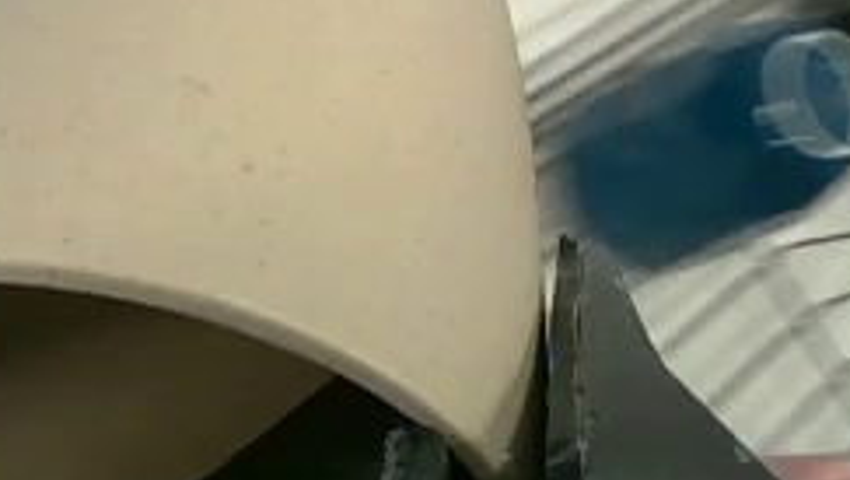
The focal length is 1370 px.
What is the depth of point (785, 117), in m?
0.486
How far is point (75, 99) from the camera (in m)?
0.104
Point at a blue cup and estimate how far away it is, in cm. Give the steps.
Pixel: (718, 141)
Endpoints: (689, 55), (762, 225)
Size in the image = sqrt((762 - 689)^2 + (225 - 55)^2) = 185 px
True size ≈ 7.0 cm
Distance from the camera = focal length * true size / size in the image = 1370 * 7.0 / 185 = 51.8 cm
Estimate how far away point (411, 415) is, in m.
0.097
